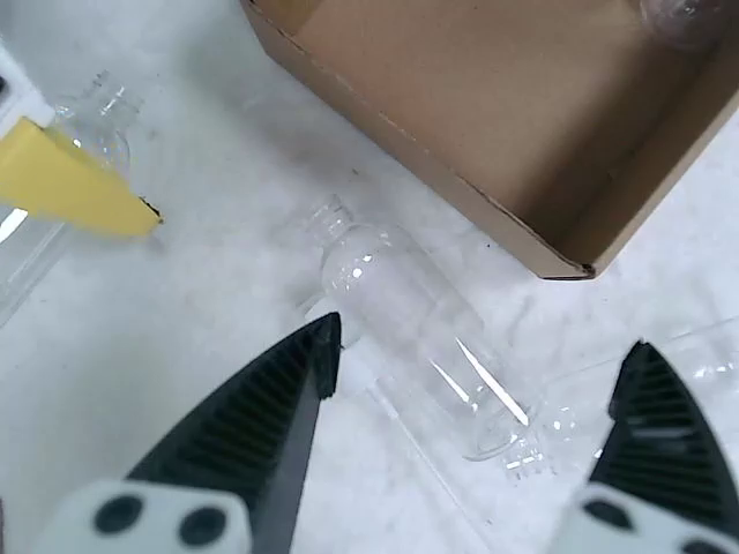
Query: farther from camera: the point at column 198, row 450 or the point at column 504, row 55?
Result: the point at column 504, row 55
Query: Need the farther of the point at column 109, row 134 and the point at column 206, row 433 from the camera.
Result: the point at column 109, row 134
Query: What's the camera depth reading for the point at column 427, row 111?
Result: approx. 8.7 inches
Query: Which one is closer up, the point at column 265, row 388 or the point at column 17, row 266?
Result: the point at column 265, row 388
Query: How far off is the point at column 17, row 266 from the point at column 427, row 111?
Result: approx. 7.3 inches
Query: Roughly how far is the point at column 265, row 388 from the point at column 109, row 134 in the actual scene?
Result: approx. 6.7 inches
